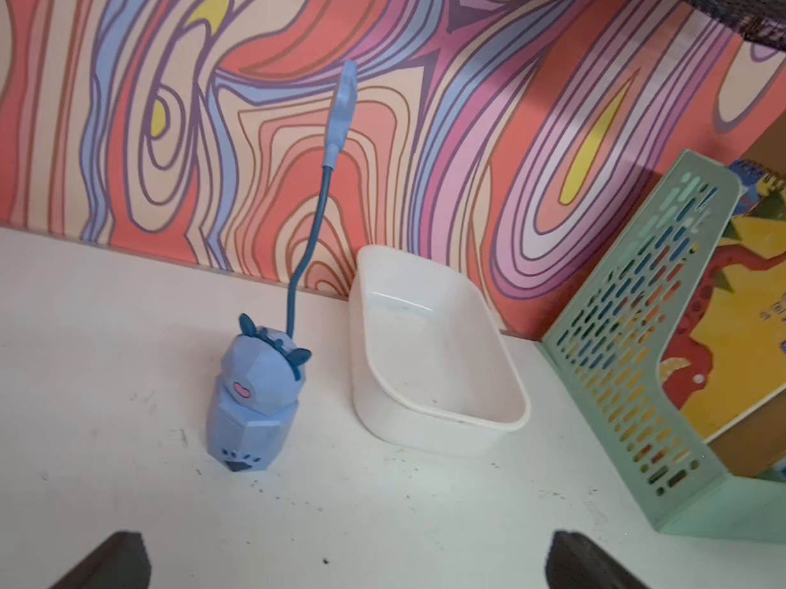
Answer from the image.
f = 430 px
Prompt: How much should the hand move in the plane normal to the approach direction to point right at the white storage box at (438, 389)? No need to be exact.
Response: Right by 10 cm and down by 19 cm.

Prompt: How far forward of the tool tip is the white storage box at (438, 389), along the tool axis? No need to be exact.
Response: 32 cm.

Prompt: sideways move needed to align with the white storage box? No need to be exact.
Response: Right by 10 cm.

